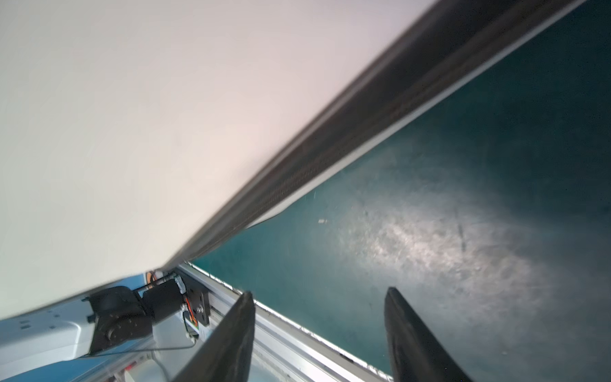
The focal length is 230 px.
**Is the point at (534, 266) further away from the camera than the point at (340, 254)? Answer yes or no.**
No.

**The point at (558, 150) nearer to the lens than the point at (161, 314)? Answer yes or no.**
Yes.

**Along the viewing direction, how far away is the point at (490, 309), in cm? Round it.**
15 centimetres.

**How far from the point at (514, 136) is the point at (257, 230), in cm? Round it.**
27 centimetres.

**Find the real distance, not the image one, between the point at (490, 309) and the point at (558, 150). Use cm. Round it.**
10 centimetres.

